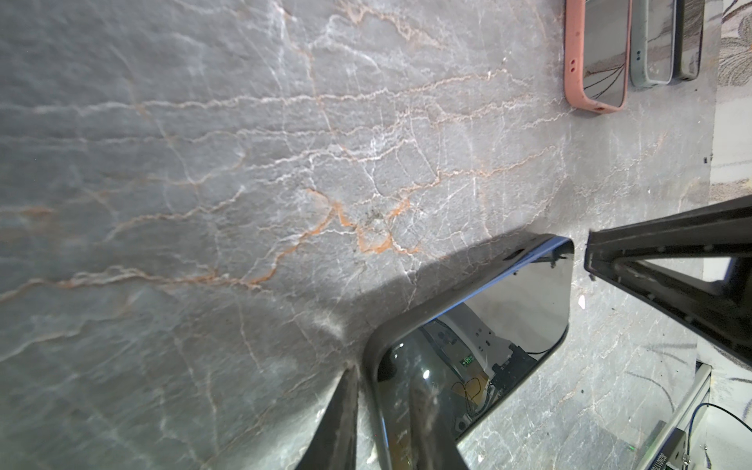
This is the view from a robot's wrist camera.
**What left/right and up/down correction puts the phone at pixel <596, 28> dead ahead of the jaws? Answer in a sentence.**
The end effector points straight at the phone at pixel <596, 28> after shifting 146 mm right and 124 mm up.

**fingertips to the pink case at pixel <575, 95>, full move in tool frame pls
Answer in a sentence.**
In gripper coordinates, the offset from the fingertips to the pink case is 129 mm right, 85 mm up and 131 mm forward.

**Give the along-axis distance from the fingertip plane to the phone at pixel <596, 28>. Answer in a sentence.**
Projected onto the approach axis, the distance from the fingertips to the phone at pixel <596, 28> comes to 154 mm.

